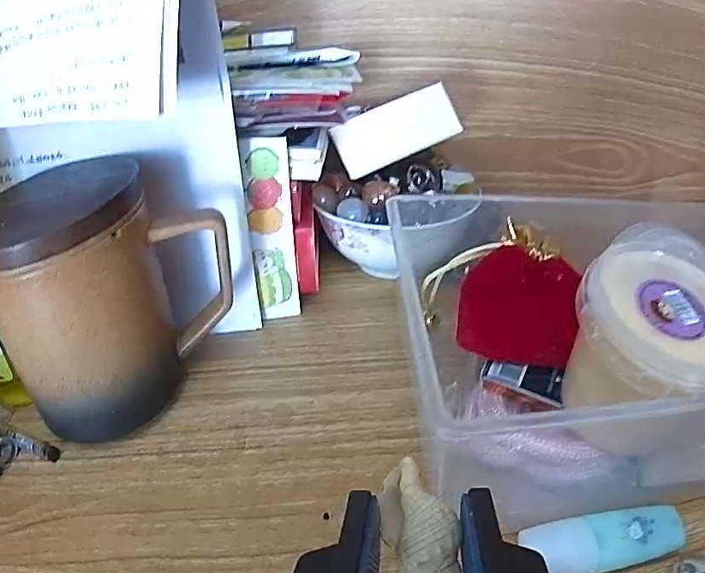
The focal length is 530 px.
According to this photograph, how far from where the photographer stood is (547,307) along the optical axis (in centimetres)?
21.9

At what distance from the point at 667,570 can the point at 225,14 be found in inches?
13.70

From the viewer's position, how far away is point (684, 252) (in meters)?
0.163

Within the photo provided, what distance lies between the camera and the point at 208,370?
25.4 centimetres

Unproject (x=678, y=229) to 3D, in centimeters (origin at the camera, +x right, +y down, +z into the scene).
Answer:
(17.9, -3.9, 25.5)

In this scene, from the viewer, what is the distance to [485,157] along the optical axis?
1.133 feet

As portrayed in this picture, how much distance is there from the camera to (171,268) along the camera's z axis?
0.768ft

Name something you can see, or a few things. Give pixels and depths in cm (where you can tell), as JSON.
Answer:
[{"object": "pale blue bottle", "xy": [604, 540], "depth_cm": 15.1}, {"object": "seashell", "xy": [421, 542], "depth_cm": 10.5}, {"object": "clear bin", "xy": [424, 335]}]

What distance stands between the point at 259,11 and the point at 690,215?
0.889 ft

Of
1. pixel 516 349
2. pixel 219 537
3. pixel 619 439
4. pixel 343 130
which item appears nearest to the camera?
pixel 619 439

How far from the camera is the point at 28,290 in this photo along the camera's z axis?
0.540ft

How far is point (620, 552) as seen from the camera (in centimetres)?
14.7

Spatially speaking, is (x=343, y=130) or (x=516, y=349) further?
(x=343, y=130)

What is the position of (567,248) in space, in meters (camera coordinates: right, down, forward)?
(0.110, -0.022, 0.259)

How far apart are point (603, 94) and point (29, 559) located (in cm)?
42.2

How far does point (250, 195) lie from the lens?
0.246 m

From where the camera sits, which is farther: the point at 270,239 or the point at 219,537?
the point at 270,239

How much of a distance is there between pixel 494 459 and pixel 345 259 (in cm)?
20.9
